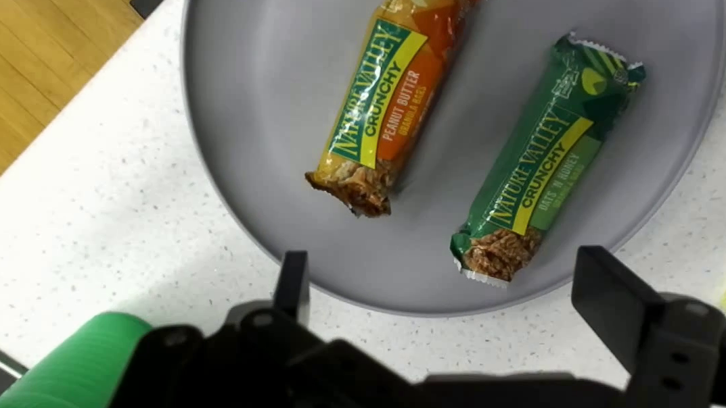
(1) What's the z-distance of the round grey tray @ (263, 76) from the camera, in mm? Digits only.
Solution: 254
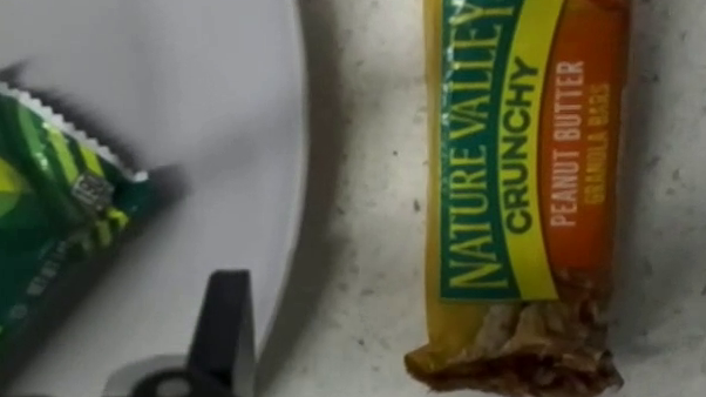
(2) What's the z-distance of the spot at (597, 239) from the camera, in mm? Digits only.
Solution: 182
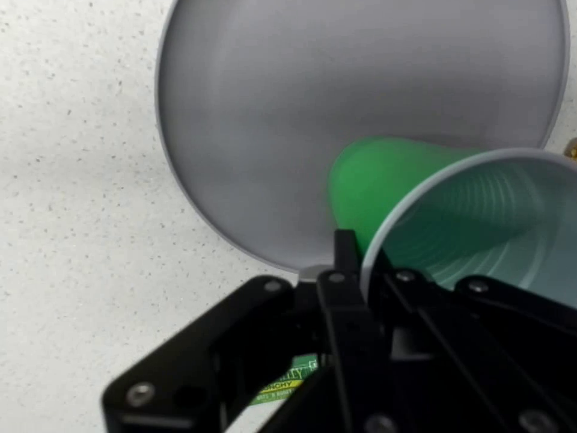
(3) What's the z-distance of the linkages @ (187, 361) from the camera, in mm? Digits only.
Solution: 93
